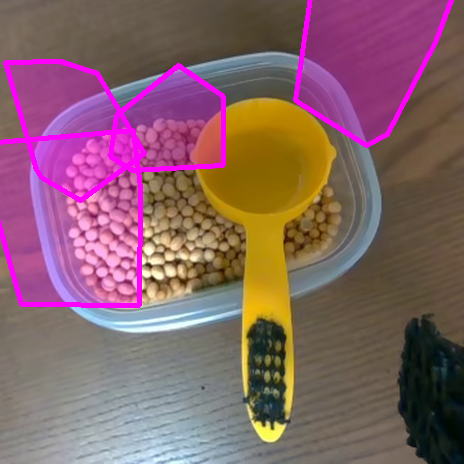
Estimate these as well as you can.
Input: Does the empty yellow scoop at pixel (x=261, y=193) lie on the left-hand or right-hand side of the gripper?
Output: Right
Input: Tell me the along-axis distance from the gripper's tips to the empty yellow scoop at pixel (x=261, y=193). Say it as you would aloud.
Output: Twelve centimetres
